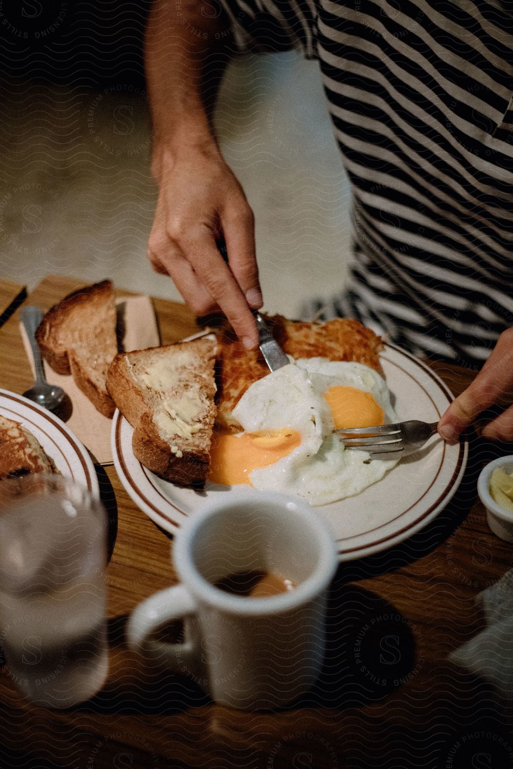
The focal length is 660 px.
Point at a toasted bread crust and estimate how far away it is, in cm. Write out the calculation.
Location: (148, 428)
Opposite edges: (147, 350), (181, 485)
Span in pixels = √((181 − 147)² + (485 − 350)²) = 139 px
Actual span ≈ 10.8 cm
Distance from the camera = focal length × actual span / span in pixels = 660 × 10.8 / 139 = 51.3 cm
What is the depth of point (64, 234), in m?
0.528
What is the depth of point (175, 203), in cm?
59.5
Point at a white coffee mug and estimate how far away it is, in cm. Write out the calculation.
Location: (239, 623)
Opposite edges: (214, 700), (278, 495)
Span in pixels = √((278 − 214)² + (700 − 495)²) = 215 px
Actual span ≈ 11.0 cm
Distance from the camera = focal length × actual span / span in pixels = 660 × 11.0 / 215 = 33.8 cm
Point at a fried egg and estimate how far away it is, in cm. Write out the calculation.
Location: (305, 431)
Opposite edges: (210, 473), (388, 394)
Span in pixels = √((388 − 210)² + (473 − 394)²) = 195 px
Actual span ≈ 14.7 cm
Distance from the camera = focal length × actual span / span in pixels = 660 × 14.7 / 195 = 49.8 cm
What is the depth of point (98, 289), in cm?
67.4
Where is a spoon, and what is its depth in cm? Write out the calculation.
Location: (41, 384)
Opposite edges: (27, 307), (49, 411)
Span in pixels = √((49 − 27)² + (411 − 307)²) = 106 px
Actual span ≈ 9.2 cm
Distance from the camera = focal length × actual span / span in pixels = 660 × 9.2 / 106 = 57.3 cm
